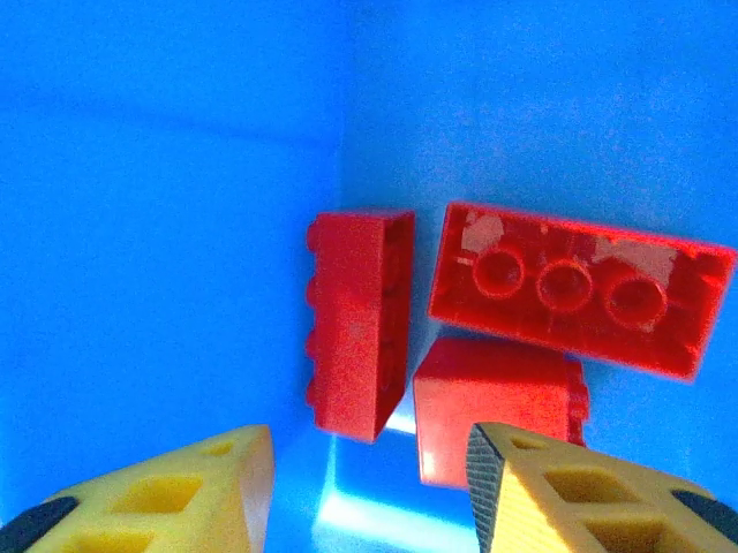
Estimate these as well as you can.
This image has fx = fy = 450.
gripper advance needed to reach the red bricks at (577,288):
3.8 cm
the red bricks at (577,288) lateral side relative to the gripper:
right
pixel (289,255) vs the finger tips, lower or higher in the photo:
higher
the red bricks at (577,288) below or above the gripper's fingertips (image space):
above
